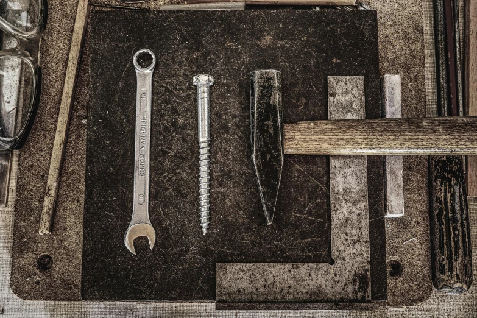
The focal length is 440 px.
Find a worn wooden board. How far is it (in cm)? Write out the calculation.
Pixel: (228, 144)
Endpoints: (101, 298), (308, 10)
Size in the image = √((308 - 101)² + (298 - 10)²) = 355 px
Real size ≈ 24.8 cm
Distance from the camera = focal length · real size / size in the image = 440 · 24.8 / 355 = 30.7 cm
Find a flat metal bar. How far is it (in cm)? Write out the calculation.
Pixel: (393, 160)
Endpoints: (390, 75), (394, 216)
Size in the image = √((394 - 390)² + (216 - 75)²) = 141 px
Real size ≈ 10.1 cm
Distance from the camera = focal length · real size / size in the image = 440 · 10.1 / 141 = 31.5 cm
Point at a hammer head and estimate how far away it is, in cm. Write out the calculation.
Pixel: (266, 135)
Endpoints: (265, 70), (268, 224)
Size in the image = √((268 - 265)² + (224 - 70)²) = 154 px
Real size ≈ 10.3 cm
Distance from the camera = focal length · real size / size in the image = 440 · 10.3 / 154 = 29.4 cm
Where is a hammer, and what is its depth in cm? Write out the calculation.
Pixel: (343, 141)
Endpoints: (252, 130), (475, 152)
Size in the image = √((475 - 252)² + (152 - 130)²) = 224 px
Real size ≈ 14.9 cm
Distance from the camera = focal length · real size / size in the image = 440 · 14.9 / 224 = 29.3 cm
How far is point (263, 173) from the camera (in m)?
0.293
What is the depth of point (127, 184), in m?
0.305
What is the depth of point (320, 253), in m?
0.300
